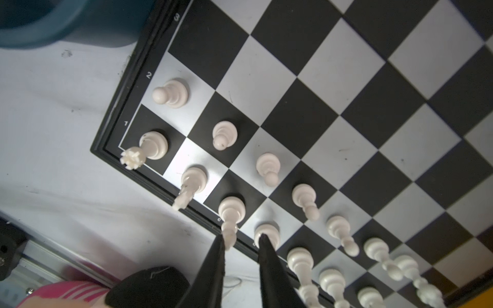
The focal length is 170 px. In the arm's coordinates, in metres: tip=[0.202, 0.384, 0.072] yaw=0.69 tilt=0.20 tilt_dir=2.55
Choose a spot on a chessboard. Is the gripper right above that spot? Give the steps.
Chessboard: at (351, 87)
Spot straight below the gripper: (240, 214)
Offset right in the image ≈ 0.067 m
Offset up in the image ≈ 0.078 m
Image right, in the arm's axes = (cos(yaw), sin(yaw)) = (cos(0.69), sin(0.69)) = (0.771, 0.637)
Image up, in the arm's axes = (-sin(yaw), cos(yaw)) = (-0.637, 0.771)
Move = offset right * image right + offset up * image up = 0.067 * (0.771, 0.637) + 0.078 * (-0.637, 0.771) = (0.002, 0.103) m
Target = tip + move = (0.202, 0.384) + (0.002, 0.103) = (0.204, 0.487) m
Length of the move = sqrt(0.002^2 + 0.103^2) = 0.103 m
Lined up (within 0.02 m)? 0.103 >= 0.02, so no
